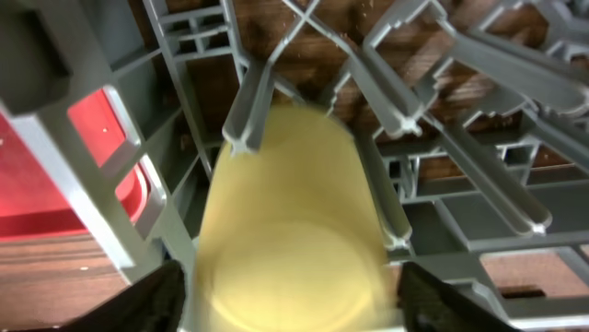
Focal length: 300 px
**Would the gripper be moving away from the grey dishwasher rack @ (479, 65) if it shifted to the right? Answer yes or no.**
no

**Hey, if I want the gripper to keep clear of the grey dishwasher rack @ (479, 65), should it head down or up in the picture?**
down

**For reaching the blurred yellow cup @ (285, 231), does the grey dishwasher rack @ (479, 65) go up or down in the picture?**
down

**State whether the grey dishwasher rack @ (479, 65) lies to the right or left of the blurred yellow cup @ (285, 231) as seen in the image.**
right

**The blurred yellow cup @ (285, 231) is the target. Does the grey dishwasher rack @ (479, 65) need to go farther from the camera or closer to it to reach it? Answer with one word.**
closer

